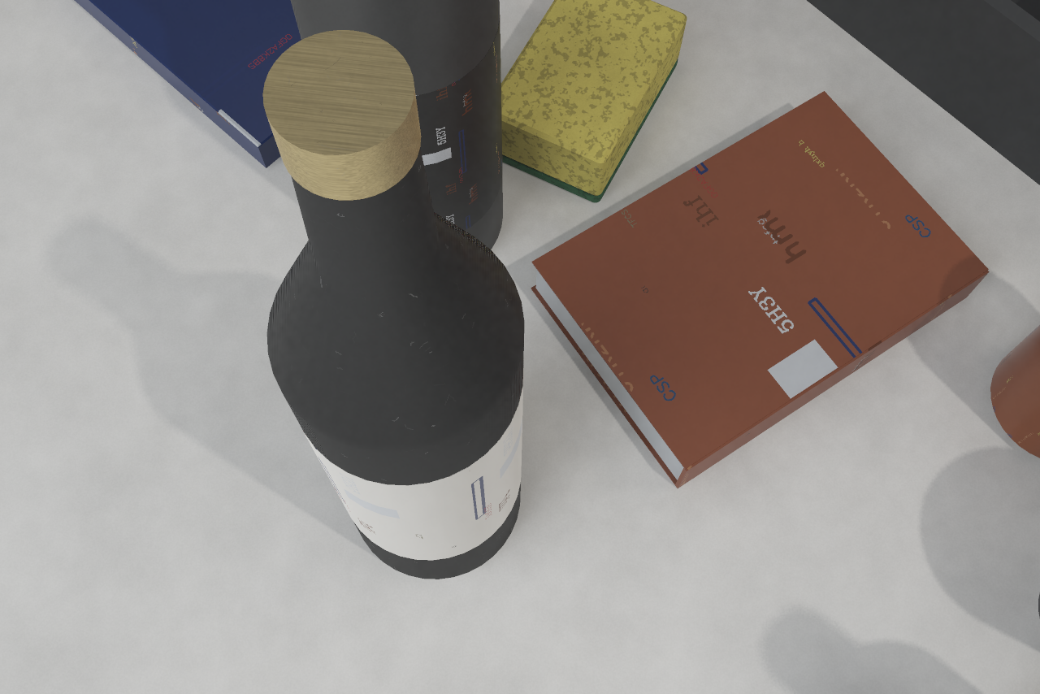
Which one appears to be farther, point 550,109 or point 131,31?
point 131,31

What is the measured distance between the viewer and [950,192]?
1.828ft

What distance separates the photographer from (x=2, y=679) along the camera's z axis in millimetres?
461

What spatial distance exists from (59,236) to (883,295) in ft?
1.314

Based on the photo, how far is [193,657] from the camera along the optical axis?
1.525 feet

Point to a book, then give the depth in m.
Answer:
(753, 284), 0.504 m

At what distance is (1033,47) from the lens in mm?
506

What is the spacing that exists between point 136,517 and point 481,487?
19.9 cm

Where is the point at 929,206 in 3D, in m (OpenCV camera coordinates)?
(0.195, -0.067, 0.521)

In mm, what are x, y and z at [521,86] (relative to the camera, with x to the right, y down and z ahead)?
(1, -127, 533)

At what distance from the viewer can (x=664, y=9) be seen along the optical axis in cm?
55.2

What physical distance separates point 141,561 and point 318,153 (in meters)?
0.327

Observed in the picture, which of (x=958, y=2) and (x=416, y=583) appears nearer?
(x=416, y=583)

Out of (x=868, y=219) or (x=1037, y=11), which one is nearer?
(x=868, y=219)

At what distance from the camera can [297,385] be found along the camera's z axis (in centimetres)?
30.5

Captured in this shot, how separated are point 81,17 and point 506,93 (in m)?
0.249

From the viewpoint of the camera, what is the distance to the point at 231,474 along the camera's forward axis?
1.630 ft

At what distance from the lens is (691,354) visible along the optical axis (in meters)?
0.490

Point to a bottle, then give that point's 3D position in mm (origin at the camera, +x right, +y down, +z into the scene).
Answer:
[392, 318], at (-32, -7, 273)
